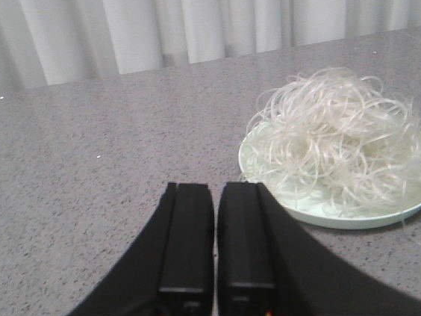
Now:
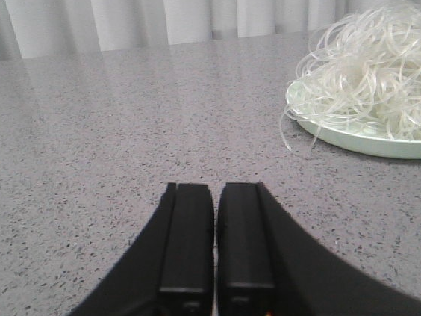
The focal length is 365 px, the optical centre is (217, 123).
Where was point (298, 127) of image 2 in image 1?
hidden
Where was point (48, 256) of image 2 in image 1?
out of view
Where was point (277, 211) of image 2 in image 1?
on the gripper
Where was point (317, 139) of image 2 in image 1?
hidden
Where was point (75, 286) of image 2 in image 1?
out of view
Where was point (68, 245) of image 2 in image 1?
out of view
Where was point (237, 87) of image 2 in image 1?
[193, 135]
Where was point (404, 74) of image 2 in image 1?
[343, 146]
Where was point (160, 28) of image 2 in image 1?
[108, 55]
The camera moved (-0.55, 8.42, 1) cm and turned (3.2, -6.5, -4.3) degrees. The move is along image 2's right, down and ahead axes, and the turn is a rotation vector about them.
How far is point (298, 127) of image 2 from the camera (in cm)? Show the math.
Match in image 1: hidden, so can't triangulate
Estimated depth ≈ 33.1 cm
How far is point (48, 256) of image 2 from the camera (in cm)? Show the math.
Match in image 1: out of view, so can't triangulate
Estimated depth ≈ 21.5 cm
